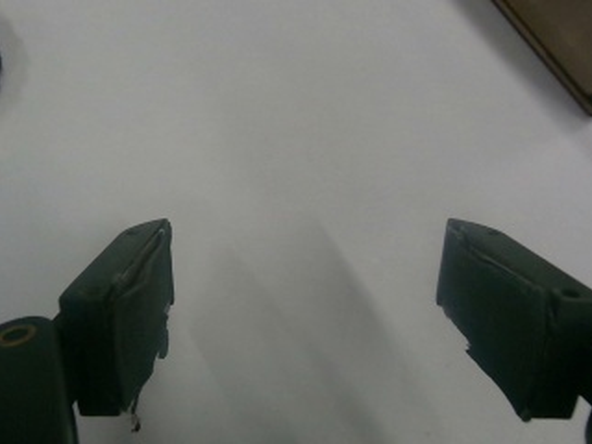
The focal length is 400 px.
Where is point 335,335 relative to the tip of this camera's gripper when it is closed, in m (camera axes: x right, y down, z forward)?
(0.010, 0.029, 0.014)

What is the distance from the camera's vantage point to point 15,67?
128mm

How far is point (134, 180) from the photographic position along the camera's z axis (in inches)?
4.97

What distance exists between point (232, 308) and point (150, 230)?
0.044 m

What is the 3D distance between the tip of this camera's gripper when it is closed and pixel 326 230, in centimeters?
2.7

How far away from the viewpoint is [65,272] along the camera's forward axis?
4.40 inches

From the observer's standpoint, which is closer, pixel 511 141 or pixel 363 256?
pixel 363 256

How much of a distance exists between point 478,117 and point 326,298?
10.5 centimetres

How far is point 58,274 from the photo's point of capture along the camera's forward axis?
11.1 cm

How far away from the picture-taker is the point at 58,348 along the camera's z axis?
58mm

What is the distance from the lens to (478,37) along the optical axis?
0.624 feet

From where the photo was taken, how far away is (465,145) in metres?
0.166

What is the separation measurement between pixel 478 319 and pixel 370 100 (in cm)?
10.4

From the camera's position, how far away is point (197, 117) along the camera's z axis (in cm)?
14.0

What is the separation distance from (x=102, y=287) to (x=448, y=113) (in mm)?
152

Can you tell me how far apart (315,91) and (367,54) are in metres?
0.032

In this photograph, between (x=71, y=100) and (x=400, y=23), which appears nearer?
(x=71, y=100)

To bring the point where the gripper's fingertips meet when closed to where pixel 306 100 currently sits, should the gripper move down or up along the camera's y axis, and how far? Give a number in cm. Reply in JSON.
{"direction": "up", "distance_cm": 5.3}

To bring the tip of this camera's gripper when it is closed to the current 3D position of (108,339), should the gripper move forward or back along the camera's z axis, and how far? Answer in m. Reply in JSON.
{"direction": "back", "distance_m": 0.050}

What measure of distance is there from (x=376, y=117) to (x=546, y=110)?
84 millimetres

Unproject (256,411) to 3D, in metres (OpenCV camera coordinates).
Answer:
(-0.011, 0.054, 0.113)

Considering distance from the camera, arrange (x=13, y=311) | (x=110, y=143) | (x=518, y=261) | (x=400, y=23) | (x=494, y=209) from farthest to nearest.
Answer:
(x=400, y=23)
(x=494, y=209)
(x=110, y=143)
(x=13, y=311)
(x=518, y=261)

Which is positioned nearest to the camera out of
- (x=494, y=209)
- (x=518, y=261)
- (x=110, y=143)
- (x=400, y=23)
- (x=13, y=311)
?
(x=518, y=261)

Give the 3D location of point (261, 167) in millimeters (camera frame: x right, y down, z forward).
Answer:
(-12, -19, 140)

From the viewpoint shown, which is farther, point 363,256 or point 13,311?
point 363,256

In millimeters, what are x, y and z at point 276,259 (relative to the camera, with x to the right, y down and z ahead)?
(-6, 12, 130)

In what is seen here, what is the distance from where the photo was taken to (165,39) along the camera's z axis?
0.147 m
